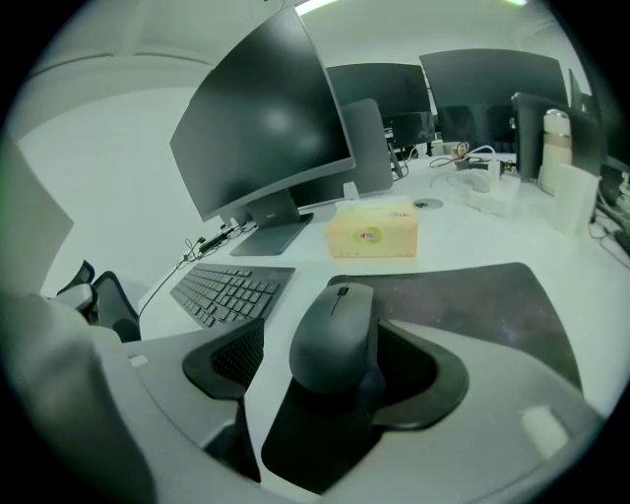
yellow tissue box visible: yes
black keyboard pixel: x=229, y=290
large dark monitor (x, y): x=261, y=127
